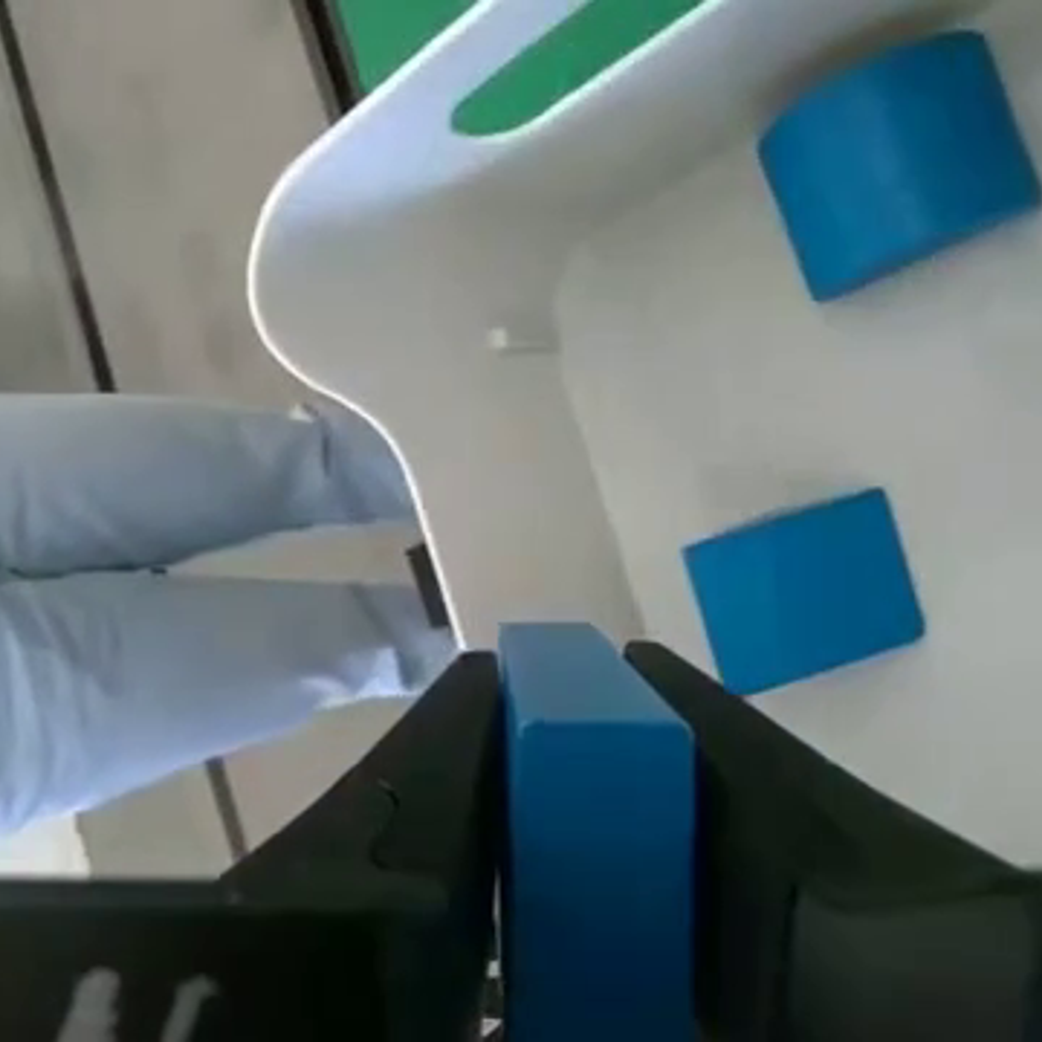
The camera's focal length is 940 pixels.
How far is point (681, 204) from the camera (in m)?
0.193
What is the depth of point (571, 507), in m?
0.213
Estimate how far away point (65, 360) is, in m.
1.958
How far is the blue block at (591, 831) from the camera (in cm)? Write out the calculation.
Physical size ≈ 1.4 cm
Opposite edges: (507, 833), (696, 830)
Size in the image = √((696 − 507)² + (833 − 830)²) = 189 px
Depth = focal length × physical size ÷ size in the image = 940 × 1.4 ÷ 189 = 7.0 cm
